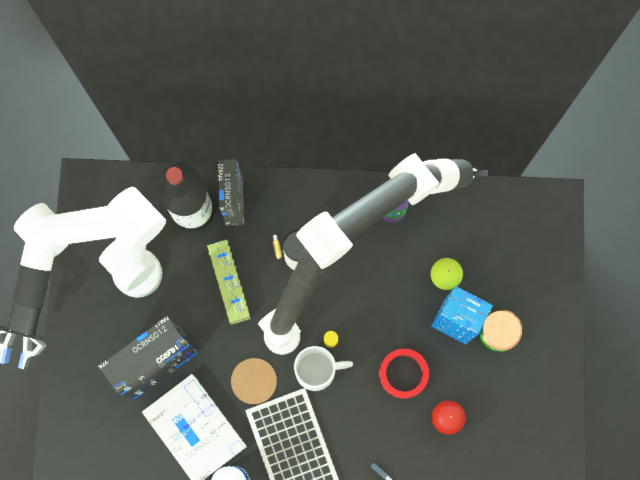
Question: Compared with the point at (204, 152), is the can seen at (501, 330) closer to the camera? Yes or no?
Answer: yes

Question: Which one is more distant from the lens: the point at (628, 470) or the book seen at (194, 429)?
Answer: the point at (628, 470)

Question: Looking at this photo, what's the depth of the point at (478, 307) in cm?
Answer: 209 cm

